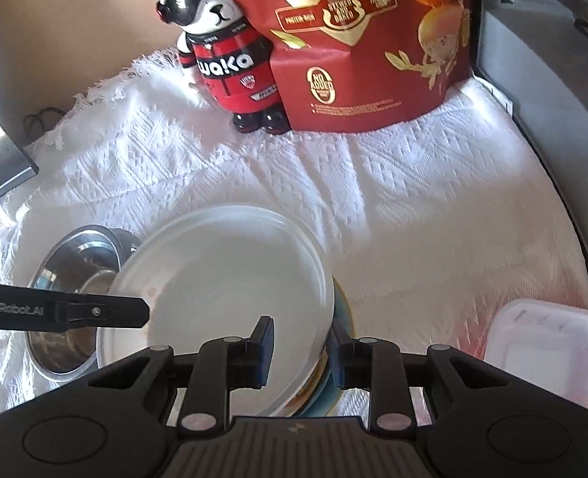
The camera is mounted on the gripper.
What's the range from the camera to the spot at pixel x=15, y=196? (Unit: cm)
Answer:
39.8 centimeters.
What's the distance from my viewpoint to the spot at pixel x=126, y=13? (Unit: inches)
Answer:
13.0 inches.
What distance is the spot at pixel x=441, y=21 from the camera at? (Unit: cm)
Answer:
26.3 centimeters.
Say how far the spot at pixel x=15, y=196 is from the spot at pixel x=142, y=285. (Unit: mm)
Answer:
454 millimeters.
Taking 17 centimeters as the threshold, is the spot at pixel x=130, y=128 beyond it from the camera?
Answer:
Yes.
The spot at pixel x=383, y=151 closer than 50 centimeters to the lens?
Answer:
Yes.
